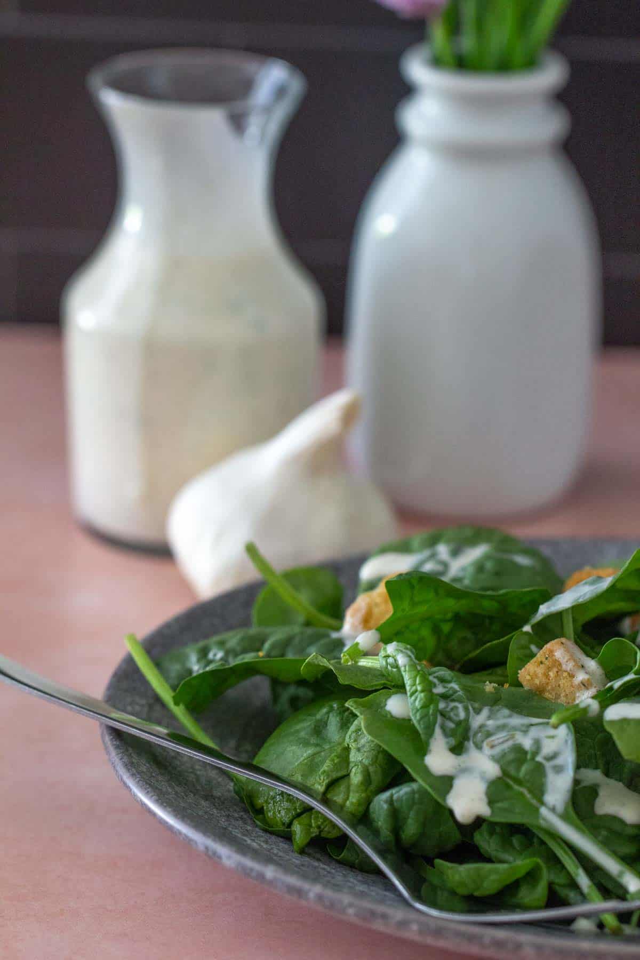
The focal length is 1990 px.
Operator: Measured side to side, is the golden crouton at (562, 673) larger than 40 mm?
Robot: No
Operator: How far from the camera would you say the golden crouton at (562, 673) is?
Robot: The camera's distance to the golden crouton at (562, 673) comes out to 385 mm.
